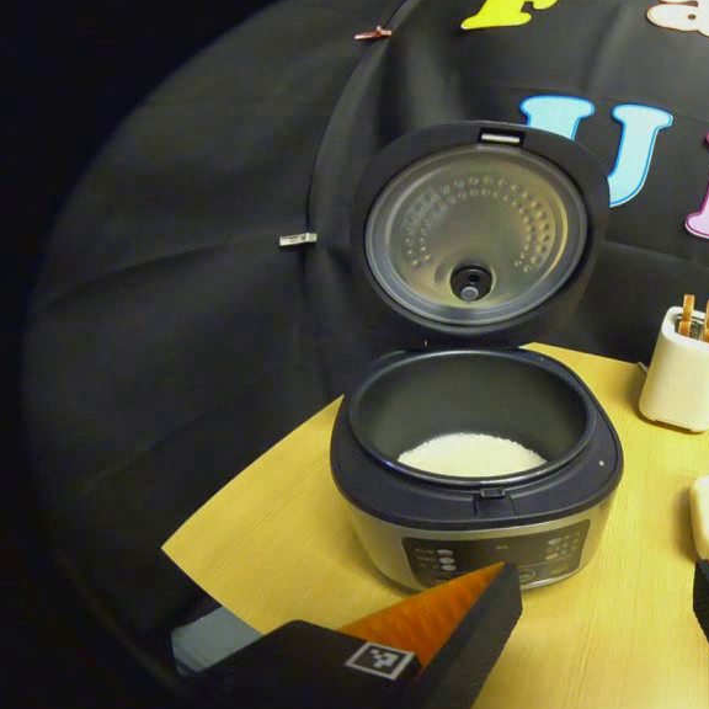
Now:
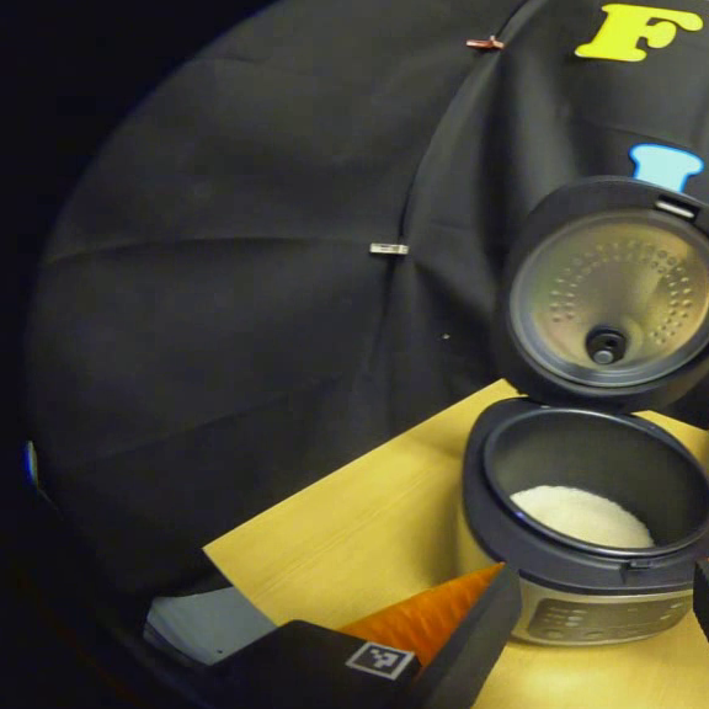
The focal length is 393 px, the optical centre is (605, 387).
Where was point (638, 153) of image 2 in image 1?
[528, 105]
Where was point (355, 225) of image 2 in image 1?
[261, 224]
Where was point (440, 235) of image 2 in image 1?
[344, 217]
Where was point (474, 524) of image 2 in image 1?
[340, 477]
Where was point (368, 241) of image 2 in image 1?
[277, 237]
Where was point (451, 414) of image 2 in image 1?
hidden
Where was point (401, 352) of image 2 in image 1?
[326, 337]
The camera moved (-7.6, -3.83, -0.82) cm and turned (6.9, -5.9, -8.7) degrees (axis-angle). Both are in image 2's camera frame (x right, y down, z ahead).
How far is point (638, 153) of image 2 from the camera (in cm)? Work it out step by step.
Same point in image 1: (528, 105)
Lens distortion: too large to triangulate
Depth by eye ≈ 72.7 cm
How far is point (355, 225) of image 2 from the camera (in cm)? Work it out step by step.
Same point in image 1: (261, 224)
Lens distortion: too large to triangulate
Depth by eye ≈ 63.3 cm
